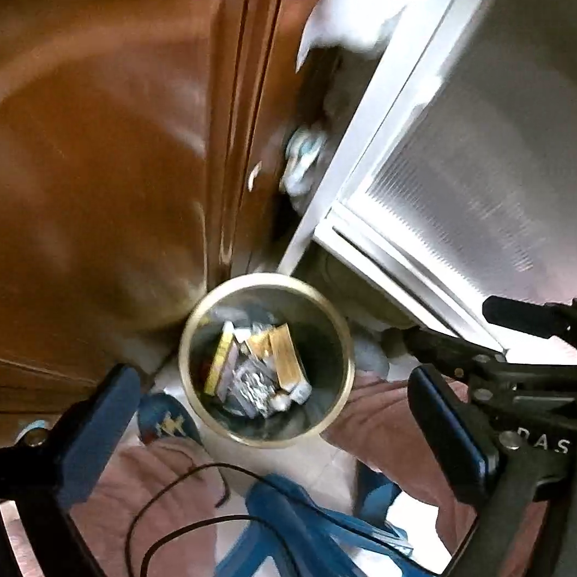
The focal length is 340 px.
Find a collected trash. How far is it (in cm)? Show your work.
Position in the image: (257, 373)
Endpoints: (209, 368), (303, 372)
Apparent span = √((303 - 209)² + (372 - 368)²) = 94 px
Actual span ≈ 15.6 cm
Distance from the camera = focal length × actual span / apparent span = 340 × 15.6 / 94 = 56.4 cm
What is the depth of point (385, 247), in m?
0.305
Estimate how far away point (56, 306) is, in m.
0.163
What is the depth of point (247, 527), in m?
0.462
